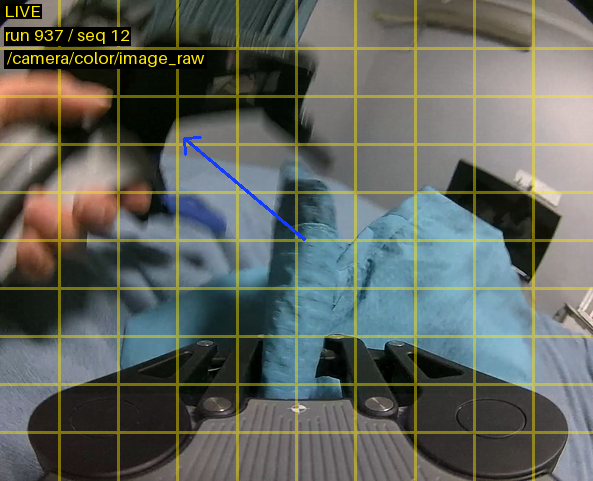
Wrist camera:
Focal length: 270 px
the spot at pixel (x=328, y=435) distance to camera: 5 centimeters.
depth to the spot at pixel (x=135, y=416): 5 centimeters.
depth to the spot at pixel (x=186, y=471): 4 centimeters.
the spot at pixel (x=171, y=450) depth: 4 centimeters.
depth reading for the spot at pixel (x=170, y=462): 4 centimeters.
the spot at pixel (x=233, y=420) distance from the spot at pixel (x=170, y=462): 2 centimeters.
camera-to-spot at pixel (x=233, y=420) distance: 5 centimeters.
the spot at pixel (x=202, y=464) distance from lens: 4 centimeters.
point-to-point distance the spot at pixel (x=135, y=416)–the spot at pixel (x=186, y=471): 2 centimeters.
